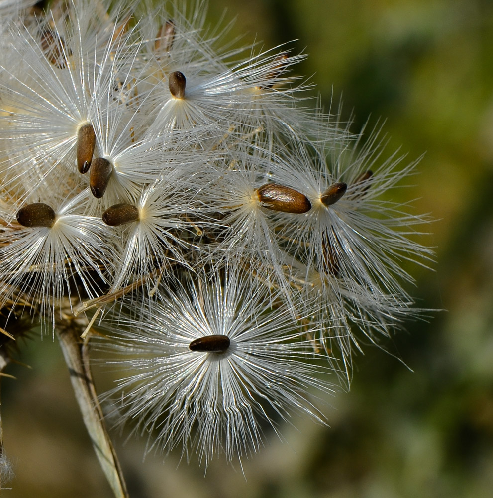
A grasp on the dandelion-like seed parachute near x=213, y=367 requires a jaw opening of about 0.029 meters.
